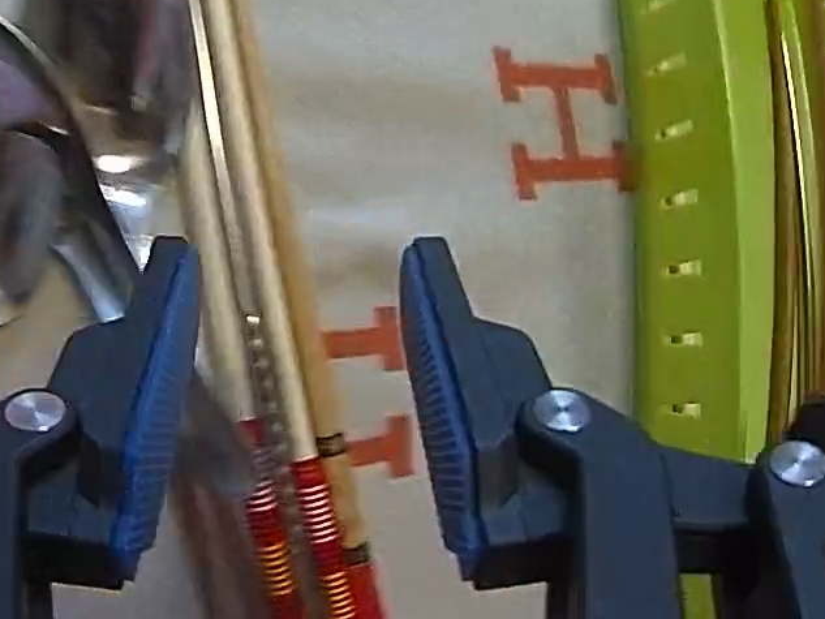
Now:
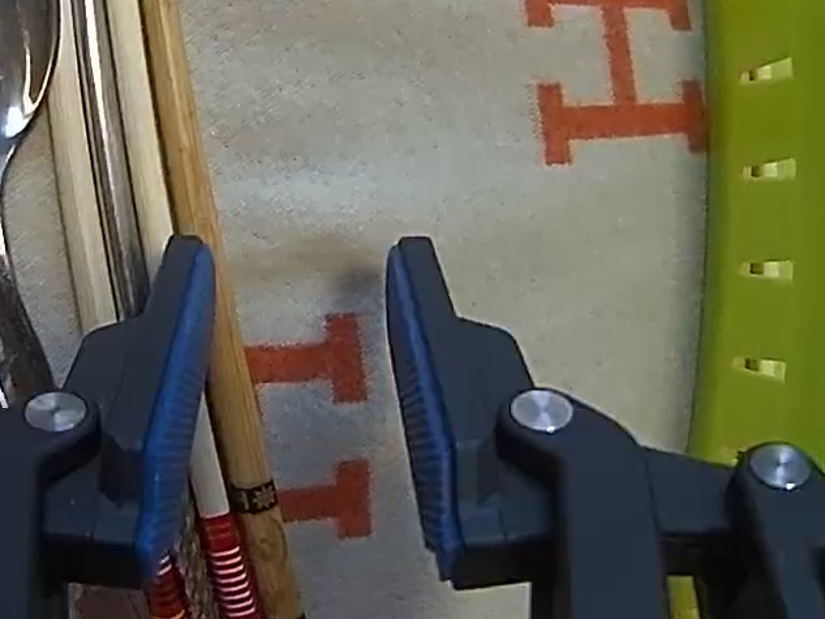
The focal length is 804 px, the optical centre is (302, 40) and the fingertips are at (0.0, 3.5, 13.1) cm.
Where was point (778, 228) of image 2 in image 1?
[688, 239]
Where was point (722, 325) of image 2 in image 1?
[652, 313]
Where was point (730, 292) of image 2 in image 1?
[656, 289]
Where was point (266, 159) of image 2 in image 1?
[330, 195]
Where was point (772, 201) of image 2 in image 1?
[682, 220]
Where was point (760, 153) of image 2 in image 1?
[671, 187]
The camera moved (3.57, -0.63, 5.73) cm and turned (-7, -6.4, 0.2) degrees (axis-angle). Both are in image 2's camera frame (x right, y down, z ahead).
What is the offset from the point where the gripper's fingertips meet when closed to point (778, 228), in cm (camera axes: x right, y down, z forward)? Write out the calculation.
Same point in image 1: (688, 239)
Lens distortion: significant, but it mostly cancels in the depth
Corrected for the turn = (688, 239) rotated by (7, 6.4, -0.2) degrees = (795, 145)
Disparity in y = 145 − 228 = -83 px
Pixels from centre = 145 − 40 = 105 px
Depth = (focal length × move down − pixels from centre × move ahead) / disparity = (804 × (-0.63) − 105 × 5.73) / (-83) = (-506.52 − 601.65) / (-83) = -1108.17 / (-83) = 13.4 cm
Right of the camera ≈ 9.3 cm
Down from the camera ≈ 3.7 cm
Offset = (right, down, depth) − fingertips = (9.3, 3.7, 13.4) − (0.0, 3.5, 13.1) = (9.3, 0.2, 0.3) cm
Between the fingers? no
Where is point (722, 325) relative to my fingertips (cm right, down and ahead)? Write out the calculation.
Same point in image 1: (652, 313)
Lens distortion: significant, but it mostly cancels in the depth
Corrected for the turn = (652, 313) rotated by (7, 6.4, -0.2) degrees = (751, 218)
Disparity in y = 218 − 325 = -107 px
Pixels from centre = 218 − 40 = 178 px
Depth = (focal length × move down − pixels from centre × move ahead) / disparity = (804 × (-0.63) − 178 × 5.73) / (-107) = (-506.52 − 1019.94) / (-107) = -1526.46 / (-107) = 14.3 cm
Right of the camera ≈ 8.8 cm
Down from the camera ≈ 5.9 cm
Offset = (right, down, depth) − fingertips = (8.8, 5.9, 14.3) − (0.0, 3.5, 13.1) = (8.8, 2.4, 1.2) cm
Between the fingers? no
